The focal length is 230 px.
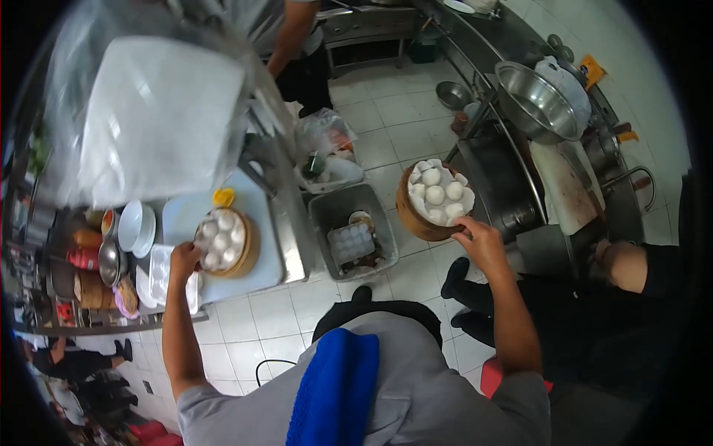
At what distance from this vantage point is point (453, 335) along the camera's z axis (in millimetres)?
1197

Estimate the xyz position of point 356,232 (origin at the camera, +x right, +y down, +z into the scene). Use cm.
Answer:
(3.8, 3.1, 114.0)

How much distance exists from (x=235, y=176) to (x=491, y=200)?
111.3cm

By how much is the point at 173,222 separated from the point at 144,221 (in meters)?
0.133

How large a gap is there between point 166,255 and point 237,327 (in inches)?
39.52

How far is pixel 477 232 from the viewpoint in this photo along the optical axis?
351 mm

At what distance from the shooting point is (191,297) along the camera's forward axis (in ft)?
1.545

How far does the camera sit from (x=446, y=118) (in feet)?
4.875

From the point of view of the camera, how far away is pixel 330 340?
0.915 feet

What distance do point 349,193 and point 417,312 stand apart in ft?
1.854

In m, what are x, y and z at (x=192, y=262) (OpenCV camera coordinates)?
(-0.349, 0.080, 0.419)

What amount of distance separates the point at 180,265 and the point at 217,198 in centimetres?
23.6

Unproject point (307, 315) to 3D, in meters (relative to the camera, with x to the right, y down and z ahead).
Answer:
(-0.248, 0.534, 1.281)

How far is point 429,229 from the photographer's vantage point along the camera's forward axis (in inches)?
16.08

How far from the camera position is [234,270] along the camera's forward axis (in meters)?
0.453

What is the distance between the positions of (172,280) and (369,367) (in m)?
0.399

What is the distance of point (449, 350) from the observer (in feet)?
3.911

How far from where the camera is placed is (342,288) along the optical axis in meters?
1.309
